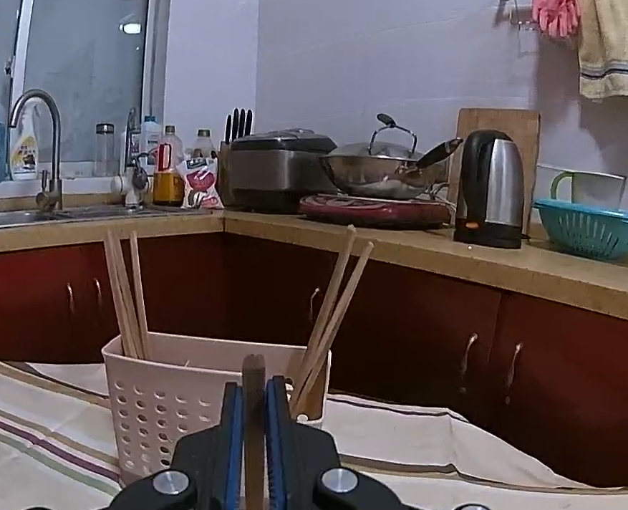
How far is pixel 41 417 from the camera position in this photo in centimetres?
43.4

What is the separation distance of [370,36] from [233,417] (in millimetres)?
1569

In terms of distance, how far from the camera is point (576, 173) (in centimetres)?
86.1

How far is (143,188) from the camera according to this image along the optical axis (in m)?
1.377

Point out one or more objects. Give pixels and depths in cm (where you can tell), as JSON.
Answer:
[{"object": "sink", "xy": [51, 215]}, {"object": "L-shaped counter", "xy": [572, 276], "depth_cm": 58.8}, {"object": "pink perforated utensil basket", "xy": [165, 413], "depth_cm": 32.3}, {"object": "kettle", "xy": [495, 190], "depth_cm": 80.2}]

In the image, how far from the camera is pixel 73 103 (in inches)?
56.04

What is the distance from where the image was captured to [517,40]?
1.079m

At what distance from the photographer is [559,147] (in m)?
1.044

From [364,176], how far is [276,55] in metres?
0.991

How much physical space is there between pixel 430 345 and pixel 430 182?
0.487 metres

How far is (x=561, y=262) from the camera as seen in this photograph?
0.723m

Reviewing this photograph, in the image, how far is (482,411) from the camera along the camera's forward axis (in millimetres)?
672

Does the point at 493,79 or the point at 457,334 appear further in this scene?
the point at 493,79

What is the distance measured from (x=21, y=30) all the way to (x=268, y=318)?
4.344 feet

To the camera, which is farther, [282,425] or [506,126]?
[506,126]

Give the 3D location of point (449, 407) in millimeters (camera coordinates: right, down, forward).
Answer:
(243, 259, 711)

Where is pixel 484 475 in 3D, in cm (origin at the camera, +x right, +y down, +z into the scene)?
(20.4, 24.4, 43.2)

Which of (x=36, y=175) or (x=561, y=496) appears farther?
(x=36, y=175)
